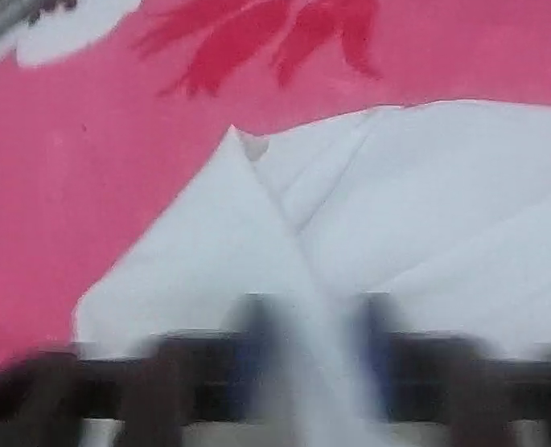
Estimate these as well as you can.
Prompt: Tell which is farther away: the spot at (107,64) or the shirt at (523,193).
Response: spot at (107,64)

Prompt: I want to know how far the spot at (105,18) is from the camera. (in cm) Just the number.
Response: 32.7

Prompt: Where along the depth axis is the spot at (34,290), counting from the camera, in cm? Just the number.
Response: 22.2

Prompt: quick q: the spot at (353,244) farther from cam than the spot at (499,37)? Yes or no?
Response: no

Prompt: Straight-line distance, the shirt at (523,193) to the spot at (34,290), in cm? Just the number.
Response: 17.8

